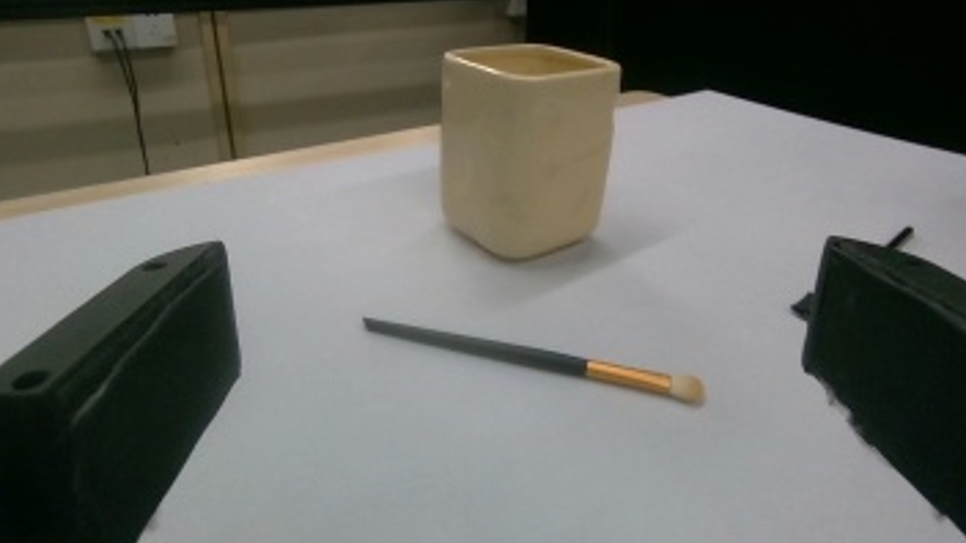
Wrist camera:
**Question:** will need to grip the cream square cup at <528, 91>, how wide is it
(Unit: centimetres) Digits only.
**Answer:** 9.6

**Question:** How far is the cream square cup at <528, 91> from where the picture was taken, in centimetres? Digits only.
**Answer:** 29.8

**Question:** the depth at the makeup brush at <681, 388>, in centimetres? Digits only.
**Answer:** 24.9

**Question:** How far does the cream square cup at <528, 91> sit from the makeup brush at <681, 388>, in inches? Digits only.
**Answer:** 6.1

